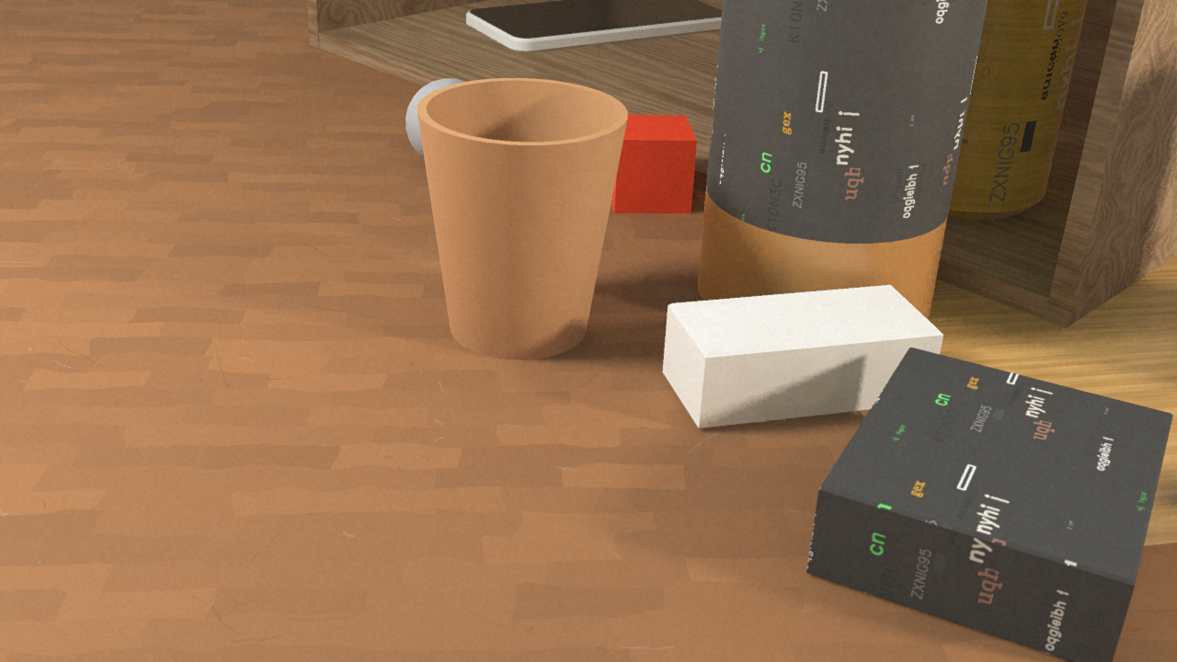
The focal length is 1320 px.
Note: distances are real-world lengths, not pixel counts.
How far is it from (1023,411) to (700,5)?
50.6cm

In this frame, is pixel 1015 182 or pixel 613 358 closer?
pixel 613 358

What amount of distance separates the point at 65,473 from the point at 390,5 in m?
0.479

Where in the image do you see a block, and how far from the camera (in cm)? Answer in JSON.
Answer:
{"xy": [656, 165], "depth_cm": 55.5}

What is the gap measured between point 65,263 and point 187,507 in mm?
175

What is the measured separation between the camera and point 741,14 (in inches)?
17.09

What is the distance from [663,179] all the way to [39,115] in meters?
0.314

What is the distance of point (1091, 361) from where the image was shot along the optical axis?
0.462 m

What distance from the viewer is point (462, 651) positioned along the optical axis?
317 millimetres

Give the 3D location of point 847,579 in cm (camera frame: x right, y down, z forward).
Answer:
(6.7, 6.5, 34.3)

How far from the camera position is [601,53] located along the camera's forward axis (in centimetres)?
74.8

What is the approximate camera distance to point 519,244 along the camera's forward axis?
16.52 inches

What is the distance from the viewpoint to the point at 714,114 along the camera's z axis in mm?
466

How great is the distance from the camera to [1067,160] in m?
0.622

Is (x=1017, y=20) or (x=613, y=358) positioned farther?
(x=1017, y=20)

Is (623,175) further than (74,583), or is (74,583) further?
(623,175)

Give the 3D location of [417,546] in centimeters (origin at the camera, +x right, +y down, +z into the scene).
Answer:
(-4.6, 5.8, 35.3)

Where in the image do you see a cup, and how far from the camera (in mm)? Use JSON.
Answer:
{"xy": [520, 208], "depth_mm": 412}

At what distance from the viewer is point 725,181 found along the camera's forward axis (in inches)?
18.15
